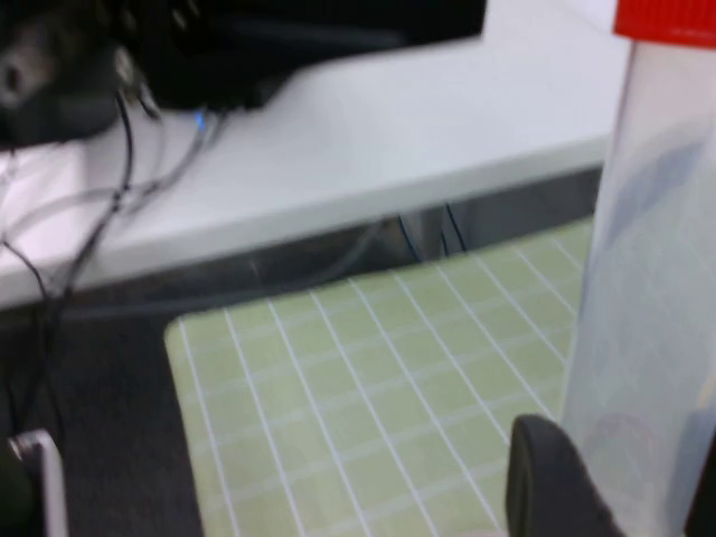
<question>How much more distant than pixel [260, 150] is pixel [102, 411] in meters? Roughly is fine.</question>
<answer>0.65 m</answer>
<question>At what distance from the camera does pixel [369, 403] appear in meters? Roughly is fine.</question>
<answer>0.53 m</answer>
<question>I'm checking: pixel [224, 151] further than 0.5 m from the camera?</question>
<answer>yep</answer>
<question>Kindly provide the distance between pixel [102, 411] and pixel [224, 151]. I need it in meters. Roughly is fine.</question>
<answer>0.82 m</answer>
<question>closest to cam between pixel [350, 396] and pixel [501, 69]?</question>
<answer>pixel [350, 396]</answer>
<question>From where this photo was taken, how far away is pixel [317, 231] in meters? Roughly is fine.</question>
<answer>0.61 m</answer>
